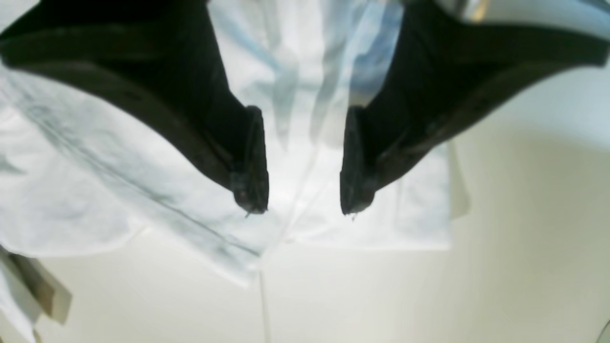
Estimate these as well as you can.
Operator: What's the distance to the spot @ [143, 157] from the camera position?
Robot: approx. 0.188 m
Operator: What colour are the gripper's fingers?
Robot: The gripper's fingers are black.
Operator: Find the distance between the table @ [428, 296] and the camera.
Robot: approx. 0.196 m
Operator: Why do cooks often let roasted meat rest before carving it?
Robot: Resting helps the meat hold on to its juices when it is cut.
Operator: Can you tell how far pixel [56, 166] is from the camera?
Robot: approx. 0.199 m
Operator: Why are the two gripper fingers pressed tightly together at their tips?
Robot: They aren't pressed together; there is an open gap between the tips.
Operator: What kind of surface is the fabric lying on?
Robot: A smooth, pale surface
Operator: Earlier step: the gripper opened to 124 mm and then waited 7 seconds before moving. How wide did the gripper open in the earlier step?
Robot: 124 mm
